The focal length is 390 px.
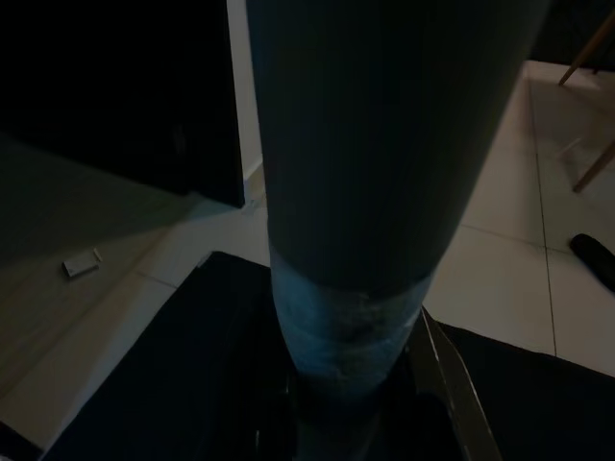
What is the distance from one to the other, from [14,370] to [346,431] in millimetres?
1021

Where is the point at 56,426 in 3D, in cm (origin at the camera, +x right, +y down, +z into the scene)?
(-49.9, 38.4, 75.2)

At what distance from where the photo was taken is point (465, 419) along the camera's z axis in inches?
2.43

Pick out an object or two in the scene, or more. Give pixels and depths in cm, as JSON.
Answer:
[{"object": "handle", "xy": [384, 145], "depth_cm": 4.6}]

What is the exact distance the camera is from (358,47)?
0.041 metres

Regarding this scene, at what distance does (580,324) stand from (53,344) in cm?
123.6

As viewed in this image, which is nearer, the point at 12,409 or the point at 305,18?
the point at 305,18

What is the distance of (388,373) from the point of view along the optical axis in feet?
0.230

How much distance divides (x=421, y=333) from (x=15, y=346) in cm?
106.2

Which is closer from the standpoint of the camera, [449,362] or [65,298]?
[449,362]

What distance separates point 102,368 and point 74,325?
0.143 meters

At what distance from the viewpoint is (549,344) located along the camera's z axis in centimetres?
90.5

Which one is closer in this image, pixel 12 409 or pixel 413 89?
pixel 413 89

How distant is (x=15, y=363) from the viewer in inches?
32.84

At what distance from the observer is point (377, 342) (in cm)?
6.1

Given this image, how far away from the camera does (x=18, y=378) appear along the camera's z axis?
2.672ft

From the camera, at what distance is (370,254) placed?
54mm

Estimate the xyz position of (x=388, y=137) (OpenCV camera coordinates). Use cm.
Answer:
(0.9, -1.1, 4.6)
